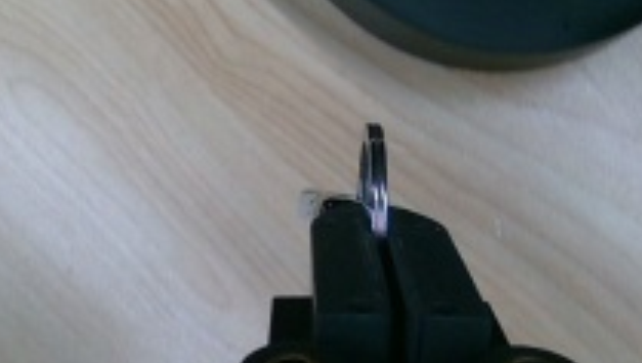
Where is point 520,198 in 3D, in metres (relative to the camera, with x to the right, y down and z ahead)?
(0.065, 0.006, 0.217)

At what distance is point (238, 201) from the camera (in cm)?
22.0

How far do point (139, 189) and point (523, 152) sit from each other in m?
0.13

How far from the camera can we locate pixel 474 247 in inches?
8.52

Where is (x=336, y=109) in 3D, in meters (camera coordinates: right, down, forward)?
(0.005, -0.023, 0.220)

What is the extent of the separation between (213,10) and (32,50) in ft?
0.20

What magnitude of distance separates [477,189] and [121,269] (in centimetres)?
12.0

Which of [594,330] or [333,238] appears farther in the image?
[594,330]

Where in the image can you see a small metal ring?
(376,173)

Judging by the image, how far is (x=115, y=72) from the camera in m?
0.22

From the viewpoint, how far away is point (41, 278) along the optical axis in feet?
0.72

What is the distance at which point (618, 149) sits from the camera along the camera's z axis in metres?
0.22

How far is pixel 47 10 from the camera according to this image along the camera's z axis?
225 mm

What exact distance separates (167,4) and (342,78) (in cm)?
6.2

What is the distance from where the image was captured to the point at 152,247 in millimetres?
220

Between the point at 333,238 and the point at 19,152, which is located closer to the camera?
the point at 333,238

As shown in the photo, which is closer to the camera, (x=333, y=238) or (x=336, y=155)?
(x=333, y=238)

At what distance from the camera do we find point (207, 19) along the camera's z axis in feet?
0.73
